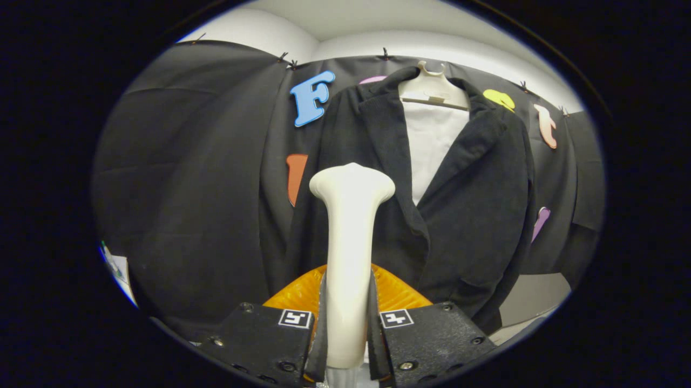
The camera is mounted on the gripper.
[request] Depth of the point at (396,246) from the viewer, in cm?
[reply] Close to 22.8 centimeters.
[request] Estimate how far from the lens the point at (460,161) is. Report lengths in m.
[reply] Looks like 0.192 meters.
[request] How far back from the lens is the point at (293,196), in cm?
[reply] The depth is 72.3 centimeters.
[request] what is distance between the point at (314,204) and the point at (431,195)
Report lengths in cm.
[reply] Best guess: 18.6 centimeters.
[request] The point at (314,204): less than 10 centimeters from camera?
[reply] no
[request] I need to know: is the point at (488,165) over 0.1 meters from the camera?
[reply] yes
